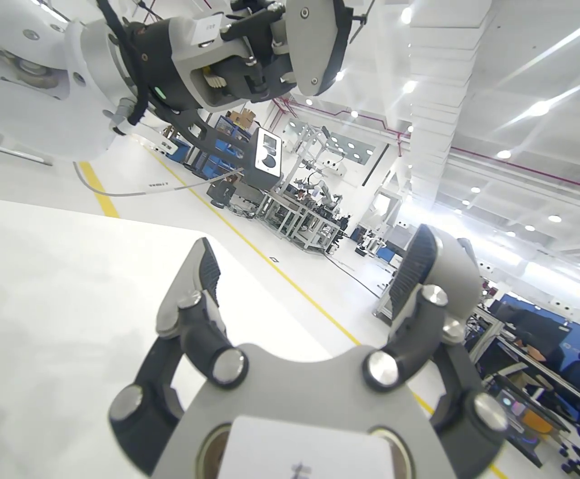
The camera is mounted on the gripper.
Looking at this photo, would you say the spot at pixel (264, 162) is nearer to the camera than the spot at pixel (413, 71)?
Yes
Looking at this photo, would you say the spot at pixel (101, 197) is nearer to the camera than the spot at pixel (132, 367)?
No
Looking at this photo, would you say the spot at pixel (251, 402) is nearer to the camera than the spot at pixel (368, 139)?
Yes
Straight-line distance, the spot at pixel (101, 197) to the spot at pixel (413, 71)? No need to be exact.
Roughly 4.9 m.
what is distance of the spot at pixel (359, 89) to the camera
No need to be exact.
Roughly 5.1 m.
